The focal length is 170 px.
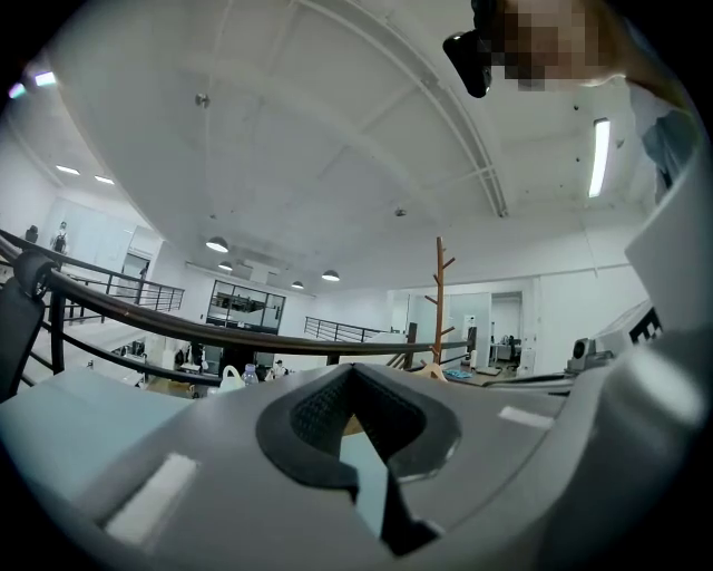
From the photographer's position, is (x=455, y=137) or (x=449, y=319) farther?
(x=449, y=319)

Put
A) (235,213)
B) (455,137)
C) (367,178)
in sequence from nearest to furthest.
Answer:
(455,137), (367,178), (235,213)

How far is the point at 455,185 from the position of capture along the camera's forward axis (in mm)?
2453

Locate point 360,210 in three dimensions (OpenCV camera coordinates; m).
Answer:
(0.168, -1.610, 3.626)

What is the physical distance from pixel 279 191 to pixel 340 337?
4757 millimetres

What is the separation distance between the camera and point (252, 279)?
18.153 ft

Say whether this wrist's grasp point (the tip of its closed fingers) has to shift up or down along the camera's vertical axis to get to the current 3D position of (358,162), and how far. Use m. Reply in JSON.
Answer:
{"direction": "up", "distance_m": 2.025}

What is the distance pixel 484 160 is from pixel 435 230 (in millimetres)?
2089

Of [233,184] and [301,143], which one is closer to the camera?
[301,143]

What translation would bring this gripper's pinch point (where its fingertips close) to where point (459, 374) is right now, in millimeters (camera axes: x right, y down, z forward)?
(1028, 851, 1240)

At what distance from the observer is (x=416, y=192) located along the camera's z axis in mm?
2767

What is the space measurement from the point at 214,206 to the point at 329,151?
11.627 ft

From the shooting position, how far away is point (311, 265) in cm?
667.6

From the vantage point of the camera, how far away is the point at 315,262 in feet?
21.029

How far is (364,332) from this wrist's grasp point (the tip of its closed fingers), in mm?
5120

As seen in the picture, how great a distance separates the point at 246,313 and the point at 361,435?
698.9 cm

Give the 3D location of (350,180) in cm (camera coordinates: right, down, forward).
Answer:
(-4.7, -187.6, 283.6)

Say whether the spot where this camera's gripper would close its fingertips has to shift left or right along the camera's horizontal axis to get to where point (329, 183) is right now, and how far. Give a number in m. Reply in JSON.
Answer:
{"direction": "left", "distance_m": 0.467}

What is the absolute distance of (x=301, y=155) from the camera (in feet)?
7.830

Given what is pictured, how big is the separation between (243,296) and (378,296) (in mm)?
5192

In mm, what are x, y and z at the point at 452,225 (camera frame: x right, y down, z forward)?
(2286, -1270, 3411)

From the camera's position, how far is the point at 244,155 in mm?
2278

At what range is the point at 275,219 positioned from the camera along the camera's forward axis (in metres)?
4.129

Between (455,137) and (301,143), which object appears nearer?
(455,137)

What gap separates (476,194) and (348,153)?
94.69 inches

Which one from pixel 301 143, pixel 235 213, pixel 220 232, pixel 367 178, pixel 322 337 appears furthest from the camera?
pixel 322 337

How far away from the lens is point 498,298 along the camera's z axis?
520.4 centimetres
